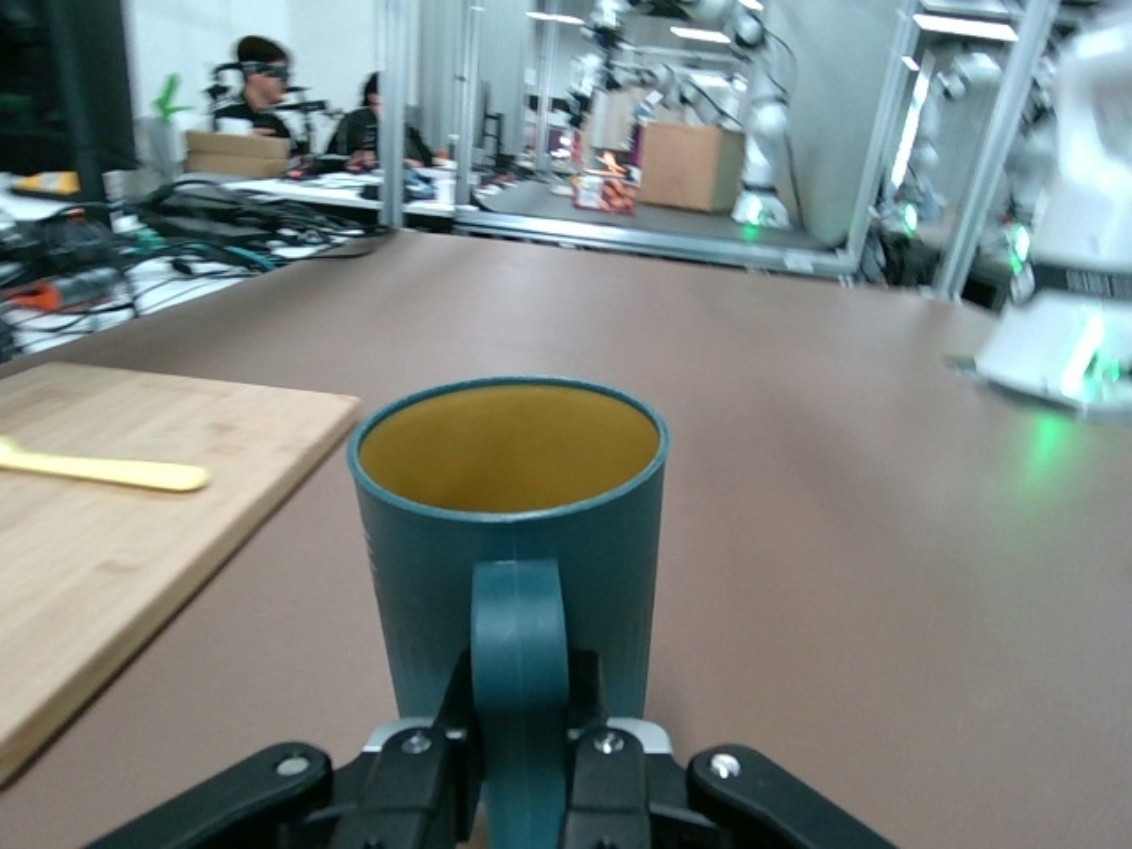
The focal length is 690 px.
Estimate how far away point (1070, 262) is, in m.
0.718
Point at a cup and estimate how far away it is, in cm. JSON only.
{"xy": [508, 490], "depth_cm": 20.2}
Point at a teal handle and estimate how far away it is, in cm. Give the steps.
Position in the image: (520, 658)
Edge pixels: (475, 707), (566, 702)
Apparent span = sqrt((566 - 475)**2 + (707 - 702)**2) = 91 px
Real span ~ 1.7 cm
Distance from the camera = focal length * real span / apparent span = 690 * 1.7 / 91 = 12.9 cm
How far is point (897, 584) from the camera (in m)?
0.383
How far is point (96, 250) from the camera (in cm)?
78.5
